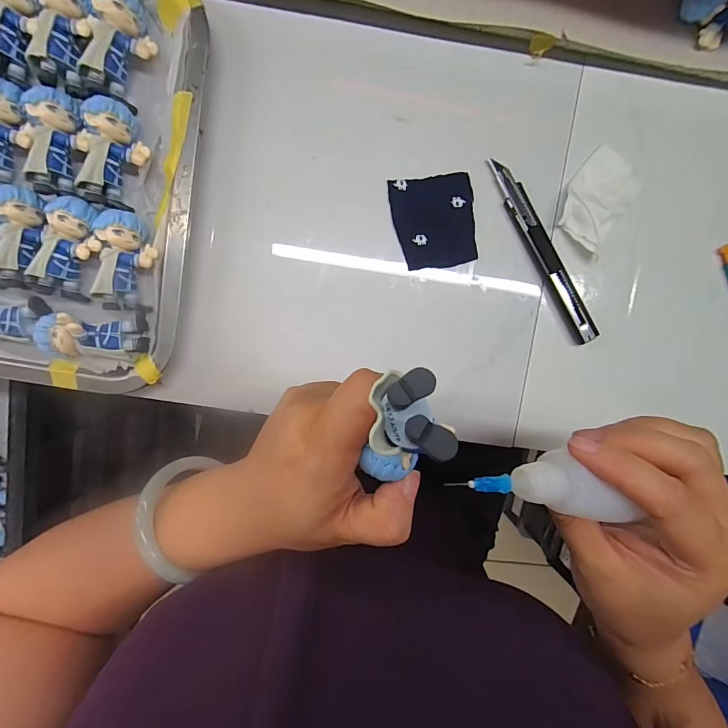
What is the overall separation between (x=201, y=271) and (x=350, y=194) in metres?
0.116

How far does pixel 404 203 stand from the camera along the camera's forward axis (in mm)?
265

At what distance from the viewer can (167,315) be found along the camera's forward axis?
0.802ft

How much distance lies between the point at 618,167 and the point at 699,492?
226mm

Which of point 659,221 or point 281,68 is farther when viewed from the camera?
point 659,221

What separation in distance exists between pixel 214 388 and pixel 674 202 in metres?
0.362

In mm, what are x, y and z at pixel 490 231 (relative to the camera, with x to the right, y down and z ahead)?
(90, -94, 270)

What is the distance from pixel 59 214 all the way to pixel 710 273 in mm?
441

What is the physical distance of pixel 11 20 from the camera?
0.219 metres

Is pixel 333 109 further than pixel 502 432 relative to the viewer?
No

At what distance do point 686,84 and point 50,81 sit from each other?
414mm

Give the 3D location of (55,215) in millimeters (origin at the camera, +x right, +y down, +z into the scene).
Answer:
(-185, -89, 228)

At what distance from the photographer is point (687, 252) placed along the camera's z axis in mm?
278

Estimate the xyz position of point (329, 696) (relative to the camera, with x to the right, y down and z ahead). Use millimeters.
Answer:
(-22, 214, 245)

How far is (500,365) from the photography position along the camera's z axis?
0.934 feet

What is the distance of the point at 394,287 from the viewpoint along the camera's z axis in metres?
0.273

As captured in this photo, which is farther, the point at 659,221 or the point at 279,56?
the point at 659,221

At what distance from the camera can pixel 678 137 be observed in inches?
10.61

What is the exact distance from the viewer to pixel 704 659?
30.91 inches

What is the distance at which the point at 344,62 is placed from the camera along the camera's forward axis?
245 mm

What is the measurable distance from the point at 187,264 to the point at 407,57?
19.8 cm
